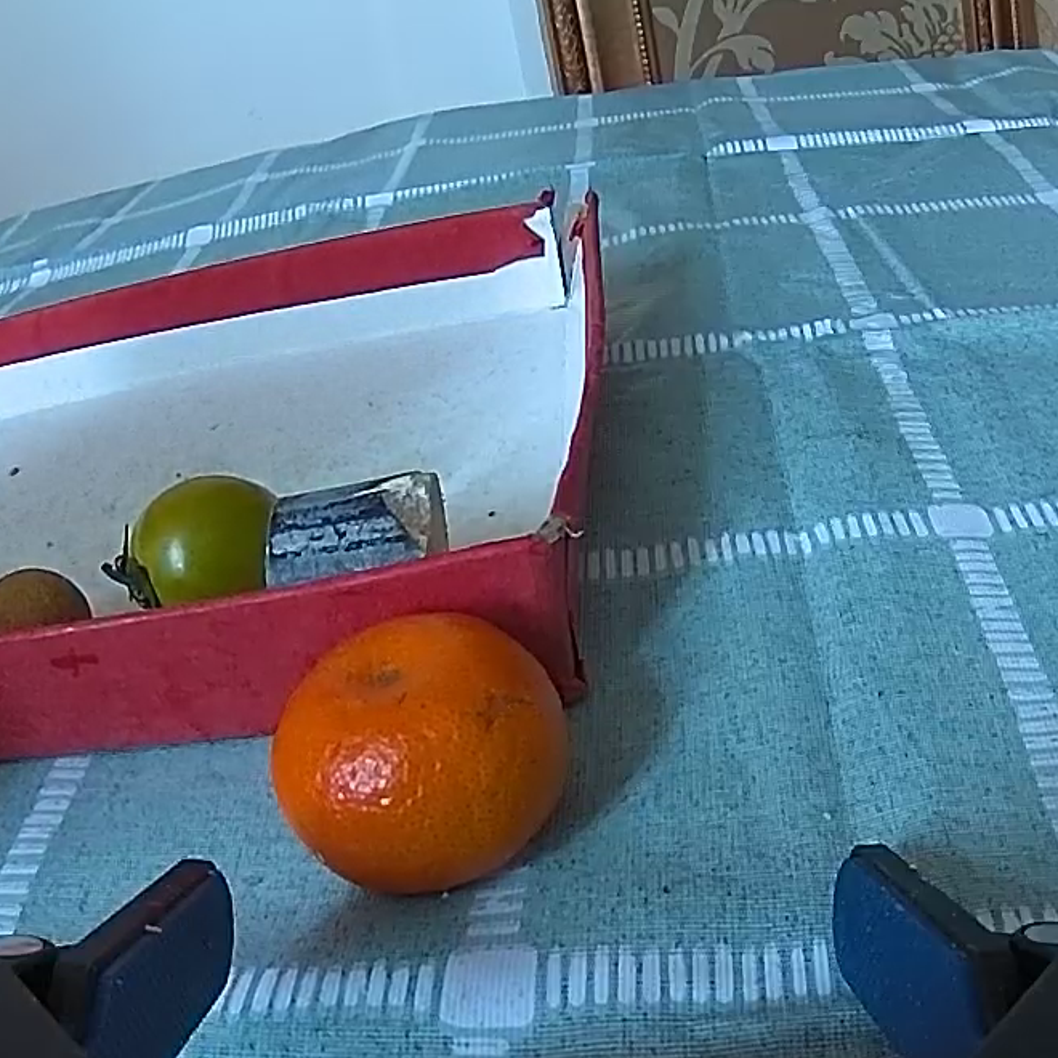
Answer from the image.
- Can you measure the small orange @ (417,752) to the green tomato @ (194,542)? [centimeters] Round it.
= 9
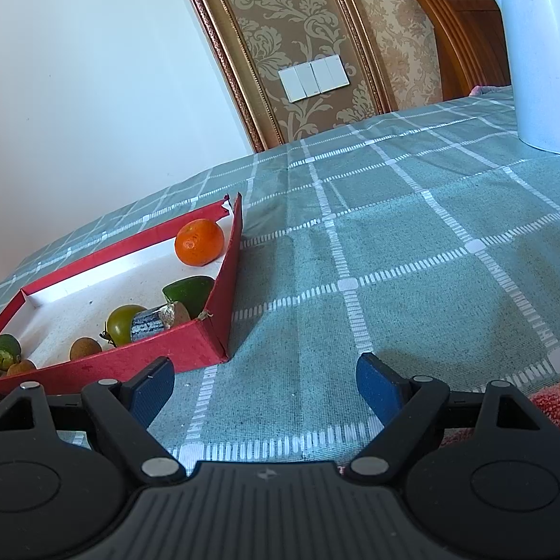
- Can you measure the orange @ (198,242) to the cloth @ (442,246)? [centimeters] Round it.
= 20
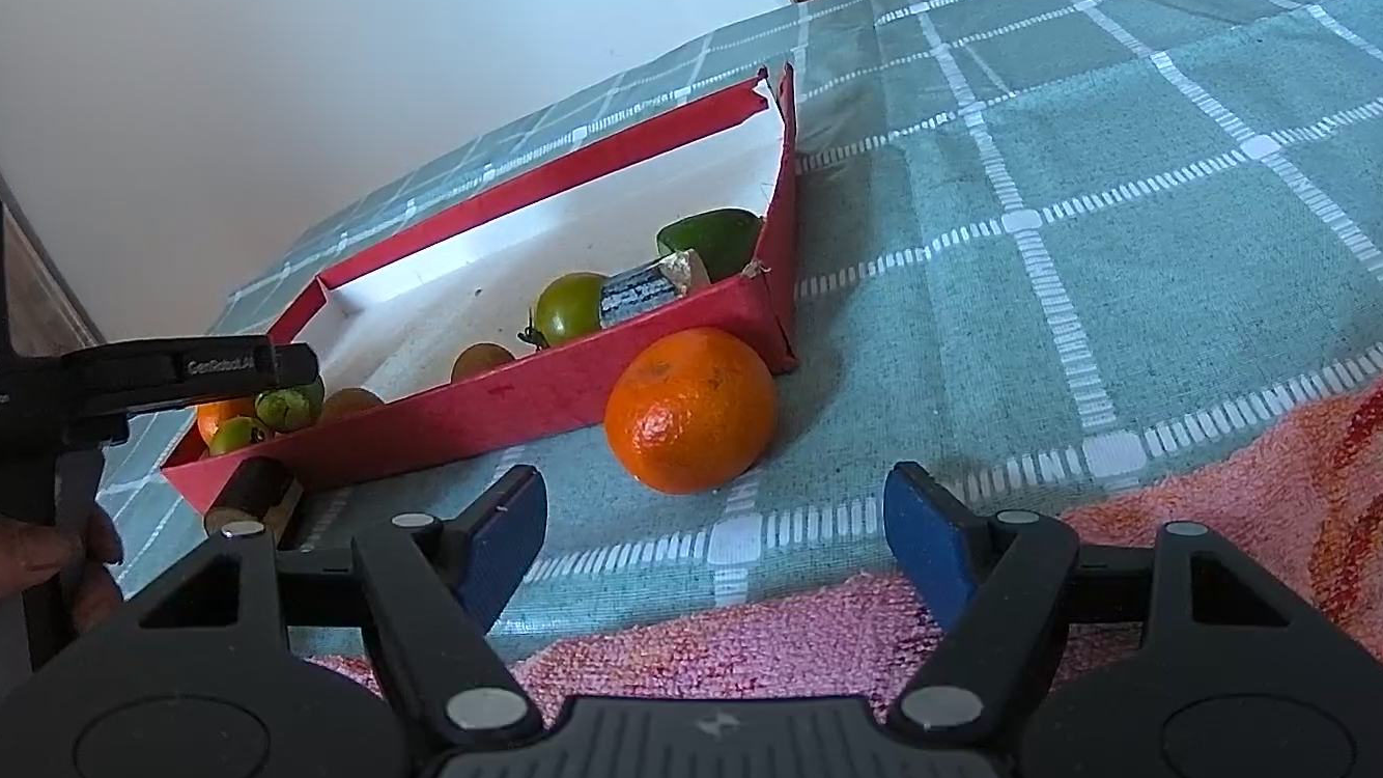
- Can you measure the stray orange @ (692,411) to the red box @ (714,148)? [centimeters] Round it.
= 22
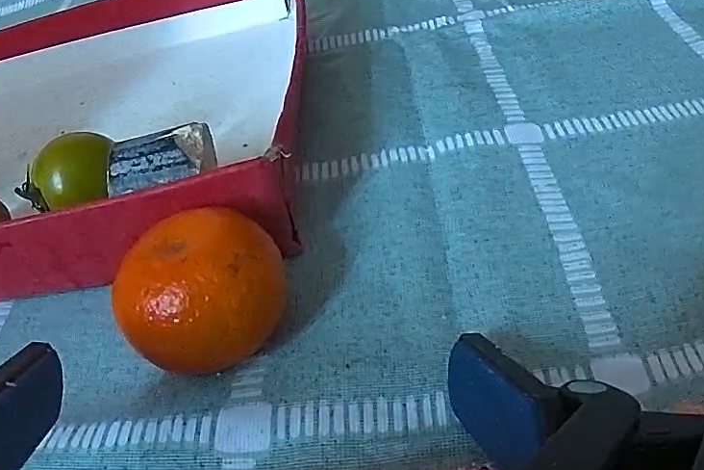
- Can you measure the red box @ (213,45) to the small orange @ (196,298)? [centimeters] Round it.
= 21
